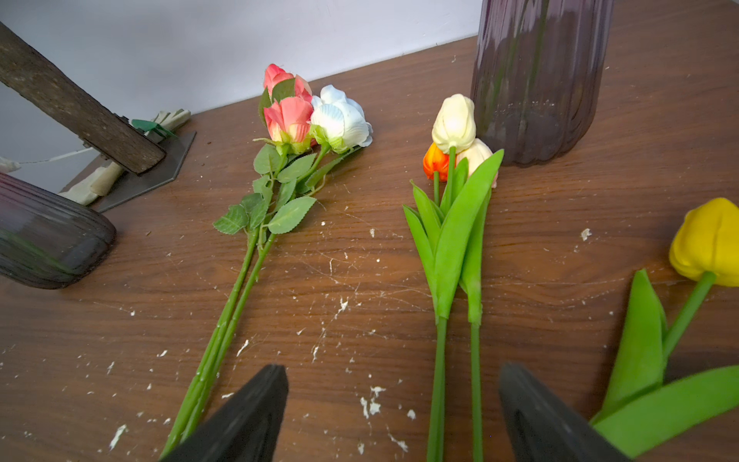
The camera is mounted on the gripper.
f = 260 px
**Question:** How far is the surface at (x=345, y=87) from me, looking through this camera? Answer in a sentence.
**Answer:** The camera is separated from the surface at (x=345, y=87) by 46.3 cm.

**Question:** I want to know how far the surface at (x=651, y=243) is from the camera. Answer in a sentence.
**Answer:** The z-distance from the camera to the surface at (x=651, y=243) is 17.6 cm.

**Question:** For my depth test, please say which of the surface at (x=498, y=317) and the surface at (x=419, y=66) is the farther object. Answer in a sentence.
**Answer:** Of the surface at (x=498, y=317) and the surface at (x=419, y=66), the camera is farther from the surface at (x=419, y=66).

